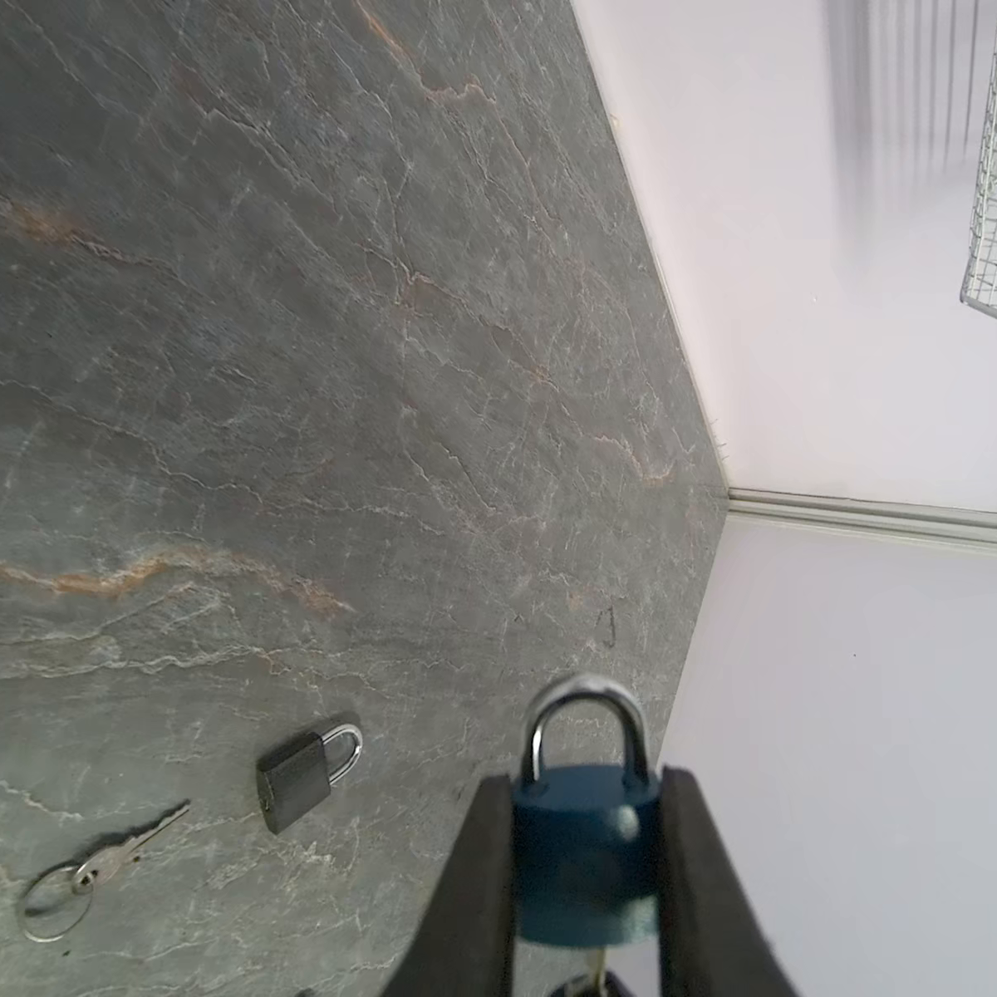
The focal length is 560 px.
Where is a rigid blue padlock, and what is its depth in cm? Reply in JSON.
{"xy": [582, 807], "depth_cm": 8.1}
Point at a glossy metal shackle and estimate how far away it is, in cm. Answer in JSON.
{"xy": [577, 687], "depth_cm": 9.0}
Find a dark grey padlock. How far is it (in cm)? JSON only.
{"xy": [294, 773], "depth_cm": 26.4}
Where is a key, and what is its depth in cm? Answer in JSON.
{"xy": [117, 857], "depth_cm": 21.1}
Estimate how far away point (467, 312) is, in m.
0.342
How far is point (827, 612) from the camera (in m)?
0.733
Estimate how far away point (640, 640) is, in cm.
60.4
